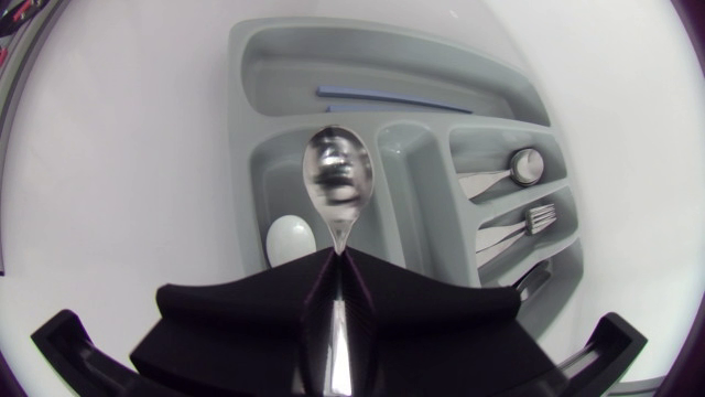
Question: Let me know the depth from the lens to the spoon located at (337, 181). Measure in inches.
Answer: about 3.6 in

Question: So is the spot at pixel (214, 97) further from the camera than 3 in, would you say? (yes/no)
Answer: yes

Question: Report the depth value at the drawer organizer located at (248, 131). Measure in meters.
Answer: about 0.114 m

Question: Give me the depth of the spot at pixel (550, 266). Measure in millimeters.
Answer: about 233 mm

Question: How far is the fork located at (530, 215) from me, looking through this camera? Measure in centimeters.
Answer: about 22.1 cm

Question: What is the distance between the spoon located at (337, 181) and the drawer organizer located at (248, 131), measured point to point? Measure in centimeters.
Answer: about 5.5 cm

